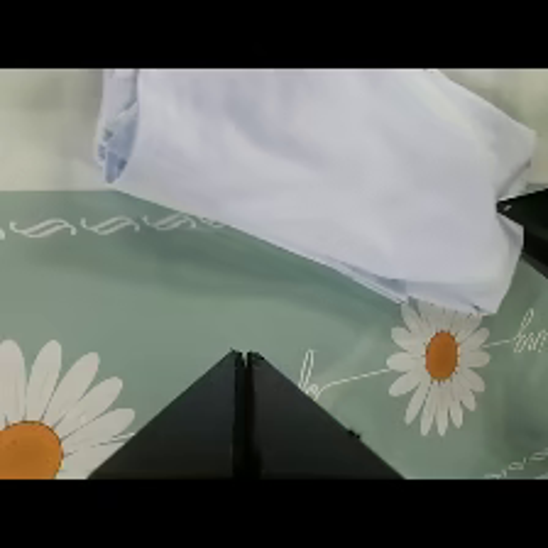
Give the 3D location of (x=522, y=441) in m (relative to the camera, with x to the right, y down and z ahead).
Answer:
(0.232, 0.138, 0.511)

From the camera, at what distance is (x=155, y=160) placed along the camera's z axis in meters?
0.33

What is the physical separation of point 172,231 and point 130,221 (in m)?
0.03

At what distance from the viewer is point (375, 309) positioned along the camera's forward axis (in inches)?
16.35

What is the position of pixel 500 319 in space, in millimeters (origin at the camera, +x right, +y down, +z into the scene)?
(205, 30, 492)

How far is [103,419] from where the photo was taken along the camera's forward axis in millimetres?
311

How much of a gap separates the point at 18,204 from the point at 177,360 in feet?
0.39

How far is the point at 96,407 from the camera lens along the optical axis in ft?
1.01

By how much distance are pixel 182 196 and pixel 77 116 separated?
0.07m

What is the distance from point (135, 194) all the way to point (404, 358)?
0.23 m

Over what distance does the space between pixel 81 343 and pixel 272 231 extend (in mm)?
132

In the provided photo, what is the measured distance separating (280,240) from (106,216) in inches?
4.33

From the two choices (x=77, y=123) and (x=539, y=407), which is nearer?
(x=77, y=123)

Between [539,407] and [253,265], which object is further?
[539,407]

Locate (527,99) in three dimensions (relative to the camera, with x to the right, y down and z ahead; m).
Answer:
(0.234, -0.159, 0.506)

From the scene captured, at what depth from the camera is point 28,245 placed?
0.29m

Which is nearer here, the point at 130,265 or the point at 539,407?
the point at 130,265

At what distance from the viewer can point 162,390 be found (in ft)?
1.08

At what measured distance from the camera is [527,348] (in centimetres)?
51.4

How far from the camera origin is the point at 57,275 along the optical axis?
11.72 inches

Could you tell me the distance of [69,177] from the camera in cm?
30.1
